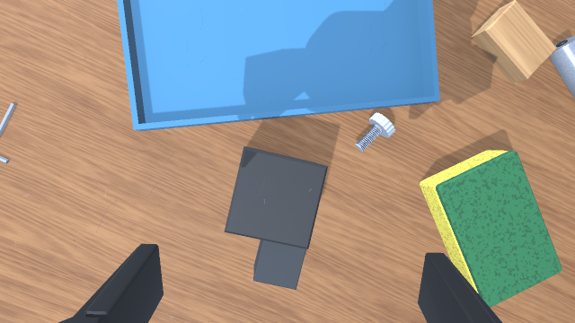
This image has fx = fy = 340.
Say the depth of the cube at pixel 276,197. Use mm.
About 202 millimetres
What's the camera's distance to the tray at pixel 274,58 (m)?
About 0.245 metres
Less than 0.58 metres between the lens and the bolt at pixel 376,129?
Yes
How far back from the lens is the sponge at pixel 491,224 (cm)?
About 23.8 centimetres
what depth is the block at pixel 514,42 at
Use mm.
About 244 millimetres
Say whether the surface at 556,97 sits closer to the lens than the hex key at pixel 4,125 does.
No
